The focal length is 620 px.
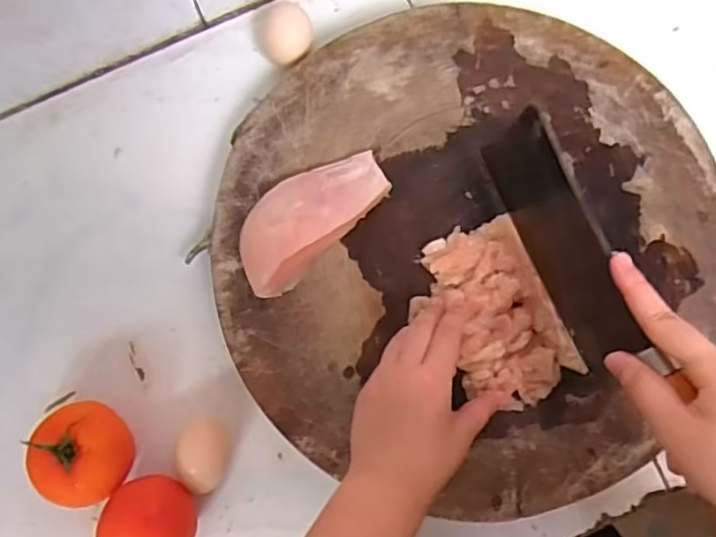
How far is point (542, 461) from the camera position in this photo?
1.461 ft

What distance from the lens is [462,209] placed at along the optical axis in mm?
477

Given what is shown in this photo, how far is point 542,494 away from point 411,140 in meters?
0.278

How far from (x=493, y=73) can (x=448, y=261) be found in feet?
0.521

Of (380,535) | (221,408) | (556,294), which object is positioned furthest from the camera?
(221,408)

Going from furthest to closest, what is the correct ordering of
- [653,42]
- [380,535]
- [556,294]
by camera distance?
[653,42] > [556,294] > [380,535]

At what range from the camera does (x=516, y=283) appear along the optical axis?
449 mm

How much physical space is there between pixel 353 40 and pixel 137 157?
0.682 feet

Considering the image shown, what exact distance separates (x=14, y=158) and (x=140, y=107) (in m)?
0.118

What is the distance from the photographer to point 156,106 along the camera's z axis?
1.731ft

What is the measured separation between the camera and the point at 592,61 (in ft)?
1.628

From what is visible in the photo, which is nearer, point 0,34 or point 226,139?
point 0,34

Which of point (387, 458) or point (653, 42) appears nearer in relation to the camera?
point (387, 458)

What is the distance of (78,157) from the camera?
52.5cm

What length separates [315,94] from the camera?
49.0cm

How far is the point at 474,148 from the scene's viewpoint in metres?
0.484

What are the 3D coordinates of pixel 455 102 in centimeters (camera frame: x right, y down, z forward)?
(7.7, -13.1, 49.1)

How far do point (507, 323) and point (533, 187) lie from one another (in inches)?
4.00

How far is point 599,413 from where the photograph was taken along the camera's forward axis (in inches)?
17.66

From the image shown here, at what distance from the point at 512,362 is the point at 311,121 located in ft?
0.782

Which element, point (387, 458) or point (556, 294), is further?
point (556, 294)

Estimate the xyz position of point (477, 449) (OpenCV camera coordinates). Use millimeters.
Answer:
(85, 130, 446)

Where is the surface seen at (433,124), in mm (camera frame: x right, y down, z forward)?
(59, -114, 488)
